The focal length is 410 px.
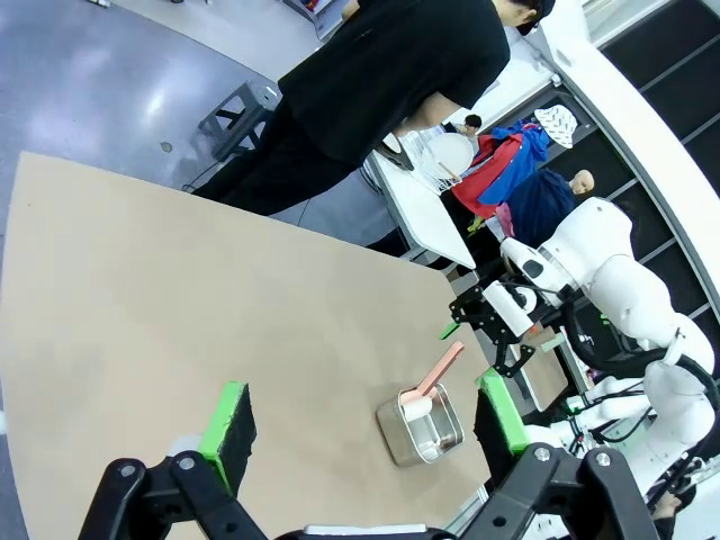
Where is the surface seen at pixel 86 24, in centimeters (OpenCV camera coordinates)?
(-170.7, -157.8, 178.3)

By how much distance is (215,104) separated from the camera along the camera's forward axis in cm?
251.0

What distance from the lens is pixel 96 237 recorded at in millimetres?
404

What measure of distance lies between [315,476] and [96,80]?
7.419 feet

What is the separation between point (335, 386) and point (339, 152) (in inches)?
27.66

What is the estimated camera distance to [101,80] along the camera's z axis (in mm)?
1739

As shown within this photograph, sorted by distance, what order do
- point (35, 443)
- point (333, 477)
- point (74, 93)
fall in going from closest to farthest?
point (35, 443) → point (333, 477) → point (74, 93)

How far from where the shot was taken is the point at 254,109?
202.7 centimetres

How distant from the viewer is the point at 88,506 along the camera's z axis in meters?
0.25

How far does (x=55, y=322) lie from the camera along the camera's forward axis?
319mm

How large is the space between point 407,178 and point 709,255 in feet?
11.73

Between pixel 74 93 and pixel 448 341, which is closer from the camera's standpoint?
pixel 448 341

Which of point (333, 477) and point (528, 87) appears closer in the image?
point (333, 477)

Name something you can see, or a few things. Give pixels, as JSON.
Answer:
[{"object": "pan", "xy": [422, 428]}]

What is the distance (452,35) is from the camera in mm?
869

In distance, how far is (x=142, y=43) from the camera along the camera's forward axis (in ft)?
7.11

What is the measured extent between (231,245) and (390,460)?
412 millimetres

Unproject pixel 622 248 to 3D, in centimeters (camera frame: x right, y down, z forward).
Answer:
(39.0, -4.2, 51.7)
